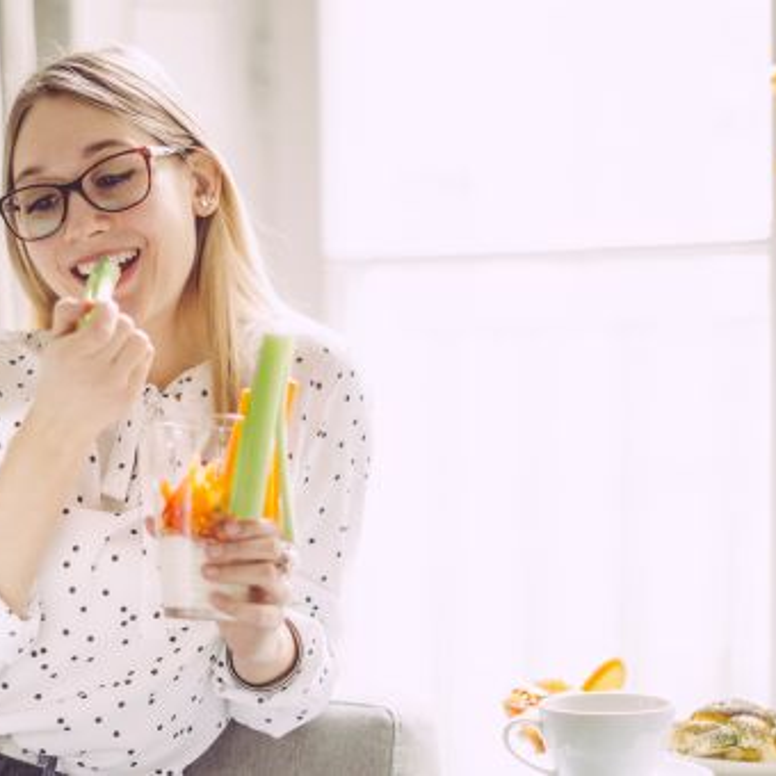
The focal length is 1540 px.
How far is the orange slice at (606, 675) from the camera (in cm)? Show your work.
Edges: (582, 681), (626, 681)
Actual span ≈ 4.7 cm
Apparent span = 626 − 582 = 44 px
Depth = focal length × actual span / apparent span = 1540 × 4.7 / 44 = 164.5 cm
